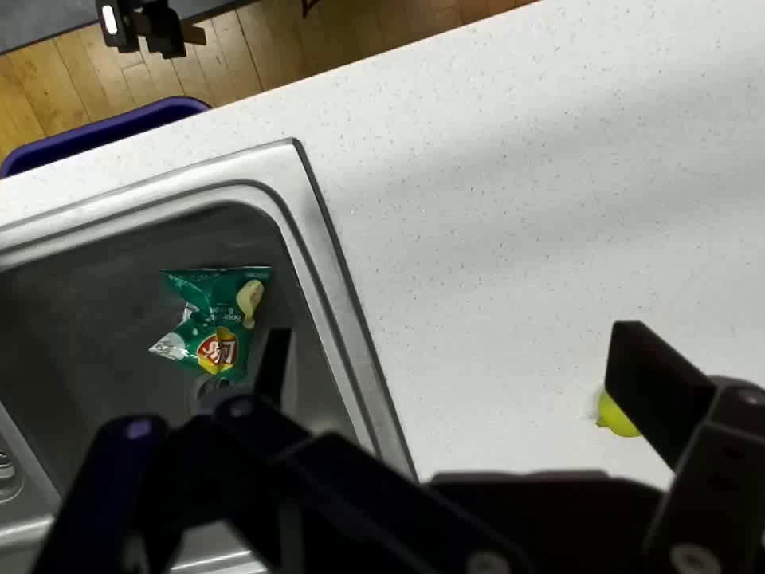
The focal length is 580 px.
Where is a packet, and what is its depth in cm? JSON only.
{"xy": [217, 319], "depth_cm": 66.0}
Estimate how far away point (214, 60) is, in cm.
130.6
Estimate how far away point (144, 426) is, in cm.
10.7
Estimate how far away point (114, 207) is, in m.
0.54
